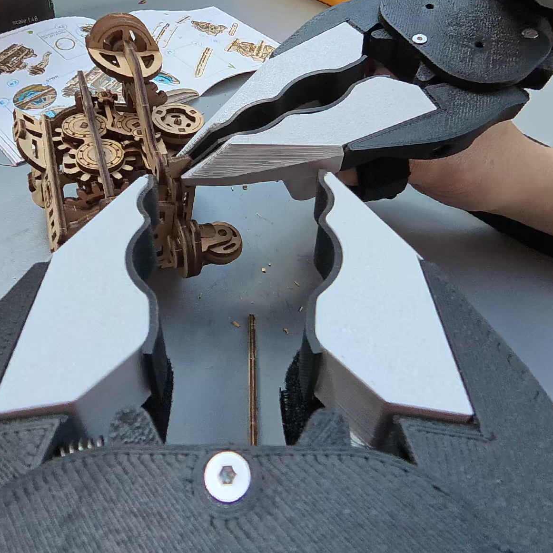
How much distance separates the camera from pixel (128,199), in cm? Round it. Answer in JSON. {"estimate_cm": 11}
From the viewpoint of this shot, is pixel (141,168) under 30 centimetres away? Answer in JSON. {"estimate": true}
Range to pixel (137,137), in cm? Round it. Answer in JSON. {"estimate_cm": 15}
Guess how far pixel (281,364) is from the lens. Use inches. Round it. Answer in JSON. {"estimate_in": 8}
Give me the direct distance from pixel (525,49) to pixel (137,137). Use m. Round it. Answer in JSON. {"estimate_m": 0.16}
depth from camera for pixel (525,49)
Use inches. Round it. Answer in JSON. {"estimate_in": 6}
